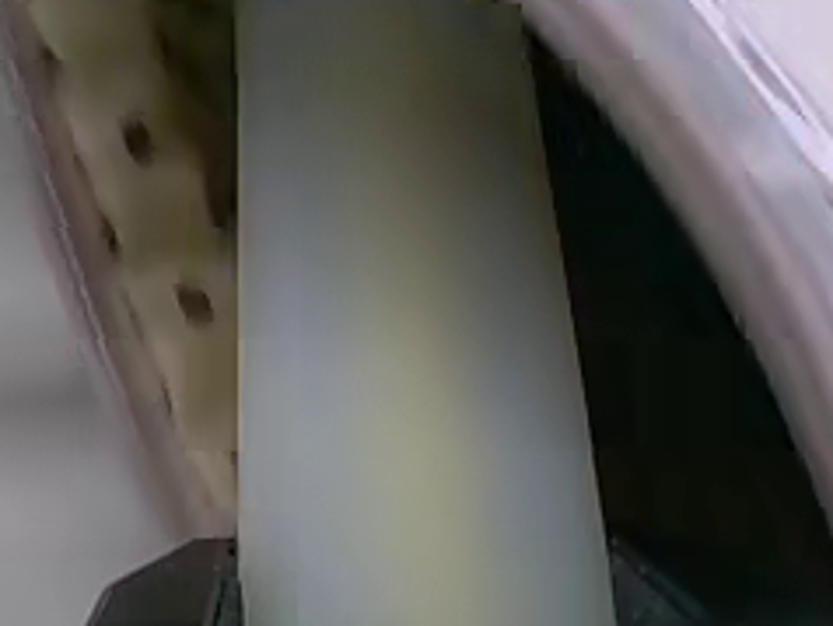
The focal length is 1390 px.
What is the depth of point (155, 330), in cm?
11.6
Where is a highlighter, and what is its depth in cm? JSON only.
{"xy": [400, 473], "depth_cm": 8.8}
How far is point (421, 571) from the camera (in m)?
0.085
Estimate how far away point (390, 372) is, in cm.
9.2
